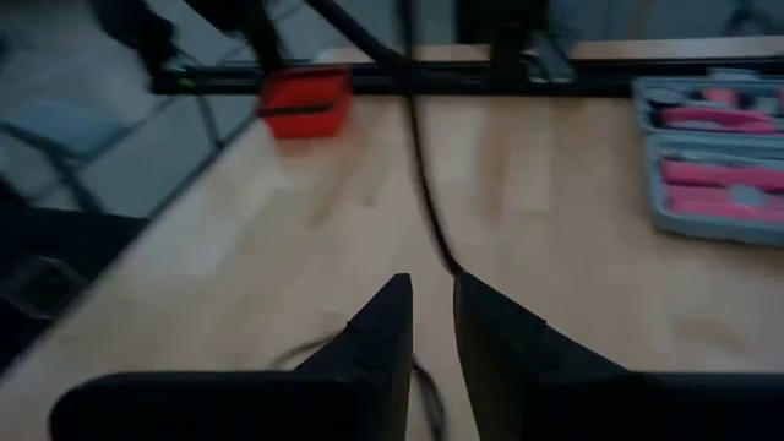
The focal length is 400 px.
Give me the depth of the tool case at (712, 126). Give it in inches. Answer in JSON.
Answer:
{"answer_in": 15.8}
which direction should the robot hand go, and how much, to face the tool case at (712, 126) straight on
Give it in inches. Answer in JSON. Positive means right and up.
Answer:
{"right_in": 12.3, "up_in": 0.2}
